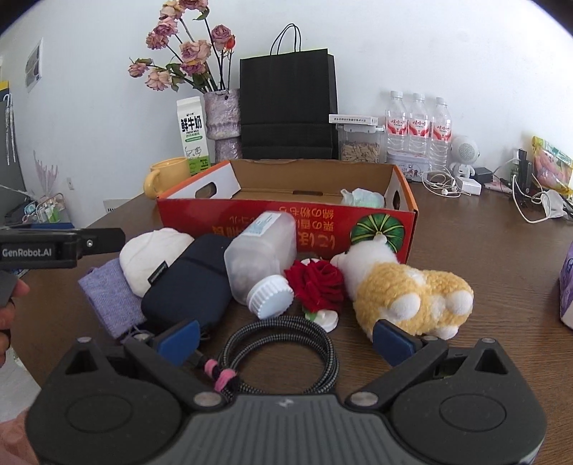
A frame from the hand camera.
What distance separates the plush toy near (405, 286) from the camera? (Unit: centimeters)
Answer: That's 17.2 centimeters.
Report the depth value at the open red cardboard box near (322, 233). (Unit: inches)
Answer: About 11.4 inches.
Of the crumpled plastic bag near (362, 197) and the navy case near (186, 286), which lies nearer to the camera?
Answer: The navy case is closest.
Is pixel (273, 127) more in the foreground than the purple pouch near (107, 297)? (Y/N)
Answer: N.
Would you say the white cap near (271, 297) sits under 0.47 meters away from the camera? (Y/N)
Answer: Y.
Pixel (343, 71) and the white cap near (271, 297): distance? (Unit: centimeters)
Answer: It comes to 69.2 centimeters.
